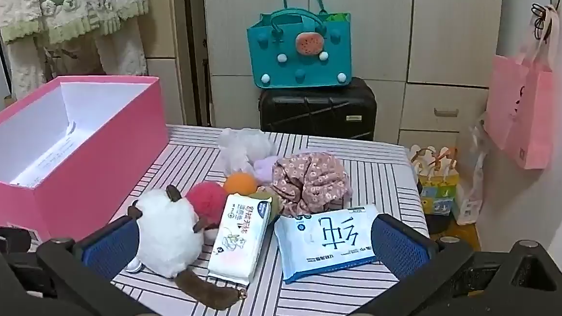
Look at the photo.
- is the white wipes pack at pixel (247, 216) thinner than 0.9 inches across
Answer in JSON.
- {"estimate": false}
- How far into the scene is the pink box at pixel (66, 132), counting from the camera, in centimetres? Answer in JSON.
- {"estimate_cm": 58.4}
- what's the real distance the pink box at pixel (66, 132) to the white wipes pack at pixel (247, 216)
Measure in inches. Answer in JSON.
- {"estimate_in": 16.4}
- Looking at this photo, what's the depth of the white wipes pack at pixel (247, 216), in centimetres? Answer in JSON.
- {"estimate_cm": 34.1}
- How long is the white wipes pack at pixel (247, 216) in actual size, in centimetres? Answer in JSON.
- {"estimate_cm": 8.3}
